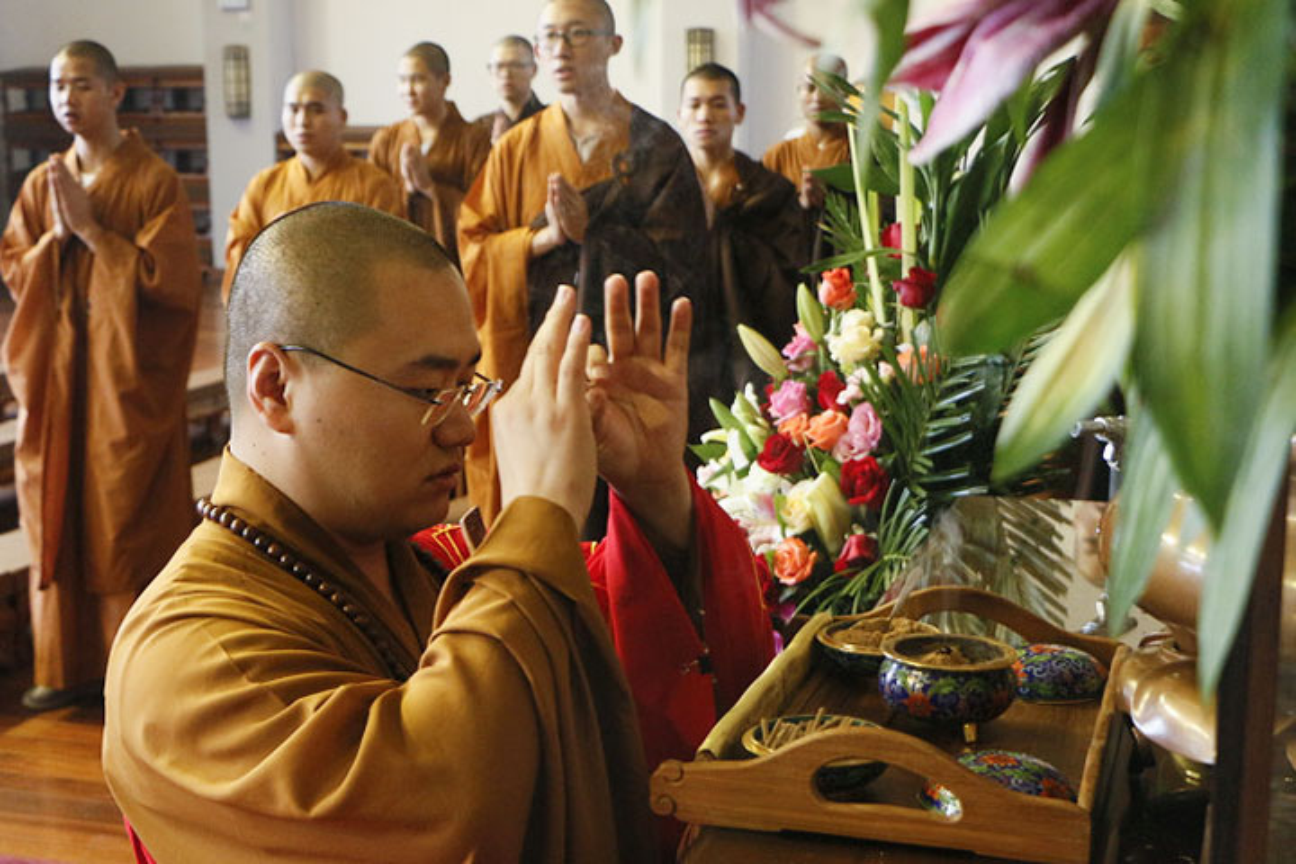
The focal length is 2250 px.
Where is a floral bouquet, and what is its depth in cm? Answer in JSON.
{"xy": [872, 373], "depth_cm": 287.9}
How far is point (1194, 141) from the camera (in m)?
1.245
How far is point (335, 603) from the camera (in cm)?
240.3
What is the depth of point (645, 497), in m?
2.559
